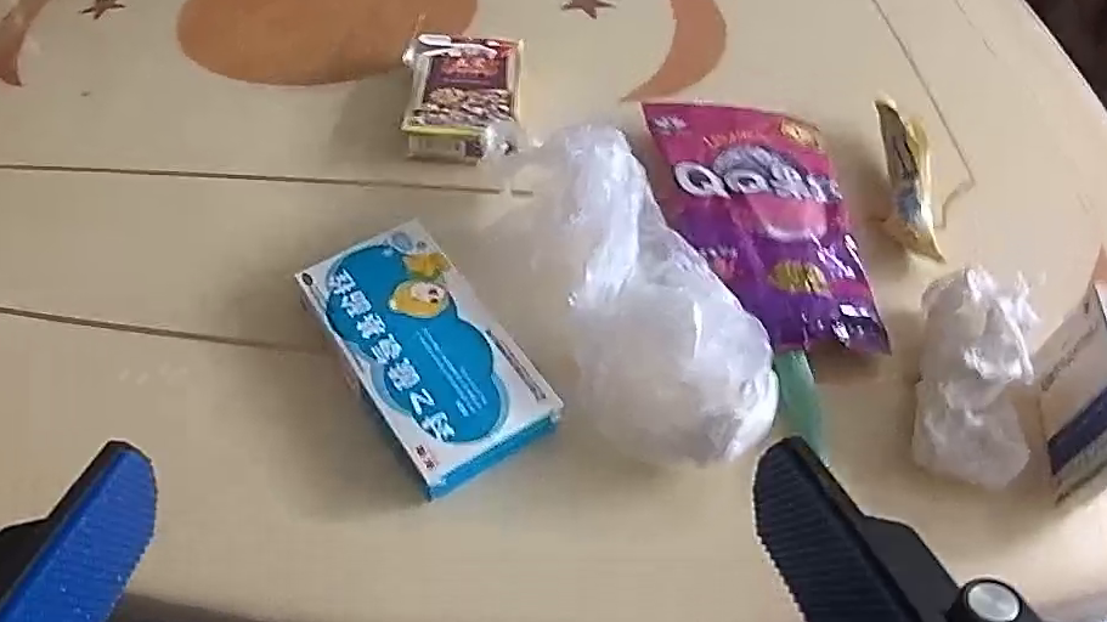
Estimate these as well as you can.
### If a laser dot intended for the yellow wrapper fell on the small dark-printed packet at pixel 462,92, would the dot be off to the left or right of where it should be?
left

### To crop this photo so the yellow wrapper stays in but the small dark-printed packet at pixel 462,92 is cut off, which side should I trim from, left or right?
left

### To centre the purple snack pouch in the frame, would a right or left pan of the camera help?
right

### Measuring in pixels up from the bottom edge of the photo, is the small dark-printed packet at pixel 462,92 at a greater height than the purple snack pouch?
yes

